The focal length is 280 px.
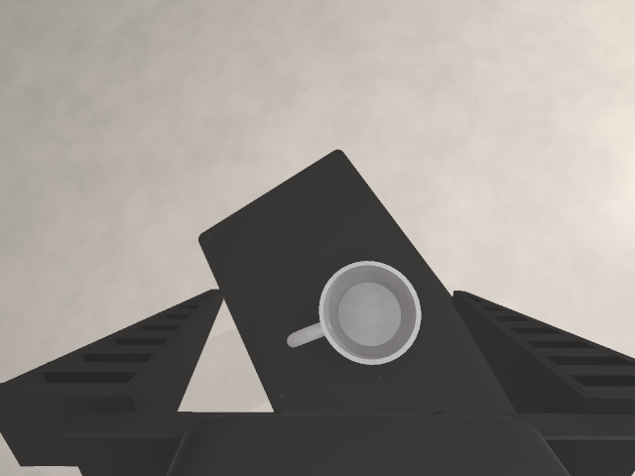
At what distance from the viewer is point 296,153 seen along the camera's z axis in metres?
0.344

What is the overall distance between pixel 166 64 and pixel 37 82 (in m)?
0.248

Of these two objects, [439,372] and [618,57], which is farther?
[618,57]

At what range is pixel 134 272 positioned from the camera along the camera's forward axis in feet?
1.110

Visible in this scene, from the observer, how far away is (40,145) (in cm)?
43.1

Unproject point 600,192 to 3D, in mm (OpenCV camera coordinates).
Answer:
(272, -43, 269)

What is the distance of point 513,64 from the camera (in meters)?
0.323

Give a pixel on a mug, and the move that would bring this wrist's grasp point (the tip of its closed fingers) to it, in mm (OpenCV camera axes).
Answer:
(366, 313), offset (39, 48, 146)

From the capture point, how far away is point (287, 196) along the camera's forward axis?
12.94 inches

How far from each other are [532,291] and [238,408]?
299mm

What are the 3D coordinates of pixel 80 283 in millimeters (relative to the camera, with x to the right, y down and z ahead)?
(-294, 56, 348)

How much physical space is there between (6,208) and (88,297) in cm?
21.9

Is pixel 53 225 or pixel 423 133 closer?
pixel 423 133

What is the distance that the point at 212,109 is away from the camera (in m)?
0.388

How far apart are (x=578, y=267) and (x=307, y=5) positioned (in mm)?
472

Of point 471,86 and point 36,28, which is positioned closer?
point 471,86

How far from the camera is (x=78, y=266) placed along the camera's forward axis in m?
0.355

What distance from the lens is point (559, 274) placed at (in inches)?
10.10
